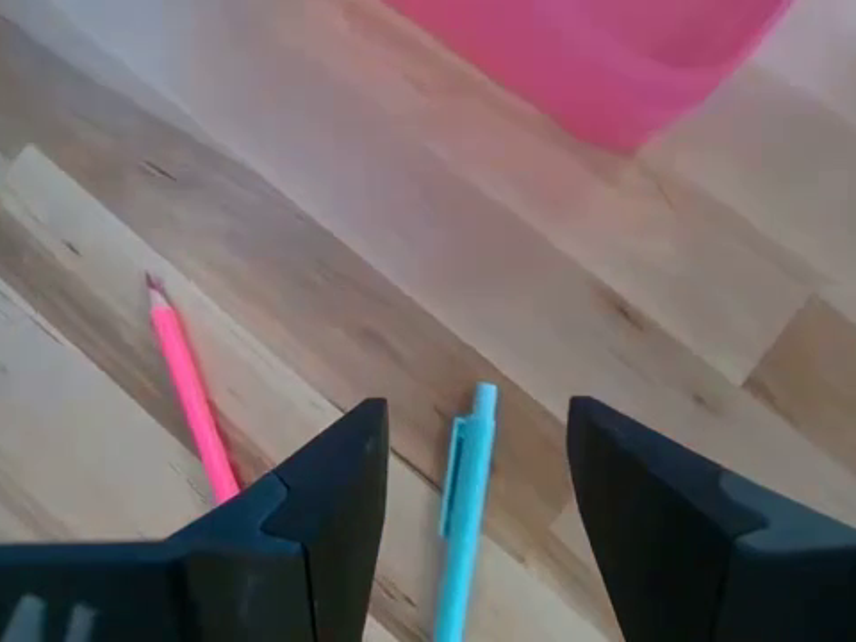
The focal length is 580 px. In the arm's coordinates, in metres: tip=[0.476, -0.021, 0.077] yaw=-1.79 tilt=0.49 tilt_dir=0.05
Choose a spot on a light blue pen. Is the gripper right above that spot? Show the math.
Light blue pen: at (473, 430)
Spot straight below the gripper: (496, 406)
Error right in the image ≈ -0.007 m
Error up in the image ≈ -0.008 m
Image right, in the arm's axes = (cos(yaw), sin(yaw)) = (cos(-1.79), sin(-1.79)) = (-0.217, -0.976)
Image up, in the arm's axes = (-sin(yaw), cos(yaw)) = (0.976, -0.217)
Move = error right × image right + error up × image up = -0.007 × (-0.217, -0.976) + (-0.008) × (0.976, -0.217) = (-0.006, 0.009) m
Goal = tip + move = (0.476, -0.021) + (-0.006, 0.009) = (0.470, -0.012) m
Length of the move = √((-0.006)² + 0.009²) = 0.011 m
Lined up (within 0.02 m)? 0.011 < 0.02, so yes
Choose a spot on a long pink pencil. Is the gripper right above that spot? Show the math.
Long pink pencil: at (166, 321)
Spot straight below the gripper: (496, 406)
Error right in the image ≈ -0.111 m
Error up in the image ≈ 0.028 m
Image right, in the arm's axes = (cos(yaw), sin(yaw)) = (cos(-1.79), sin(-1.79)) = (-0.217, -0.976)
Image up, in the arm's axes = (-sin(yaw), cos(yaw)) = (0.976, -0.217)
Move = error right × image right + error up × image up = -0.111 × (-0.217, -0.976) + 0.028 × (0.976, -0.217) = (0.051, 0.102) m
Goal = tip + move = (0.476, -0.021) + (0.051, 0.102) = (0.527, 0.081) m
Length of the move = √(0.051² + 0.102²) = 0.114 m
Lined up (within 0.02 m)? 0.114 ≥ 0.02, so no
